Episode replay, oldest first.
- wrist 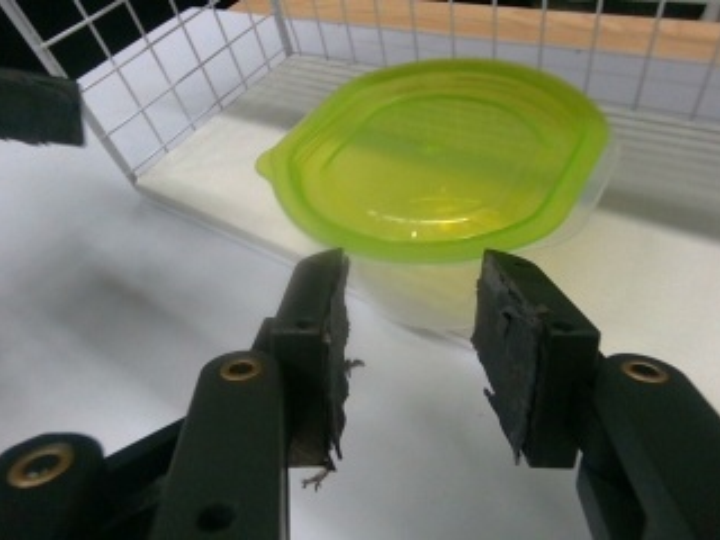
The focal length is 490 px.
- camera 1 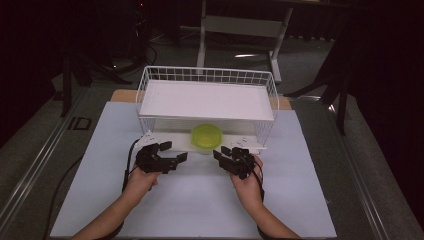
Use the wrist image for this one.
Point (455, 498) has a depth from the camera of 0.16 meters.
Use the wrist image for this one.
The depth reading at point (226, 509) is 0.05 meters.
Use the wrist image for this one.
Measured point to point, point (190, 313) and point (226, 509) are 0.20 meters apart.
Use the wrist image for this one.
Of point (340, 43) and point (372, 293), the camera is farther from point (340, 43).
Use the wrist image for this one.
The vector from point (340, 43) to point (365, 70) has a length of 0.06 meters.
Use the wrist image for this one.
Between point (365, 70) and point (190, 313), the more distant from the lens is point (365, 70).
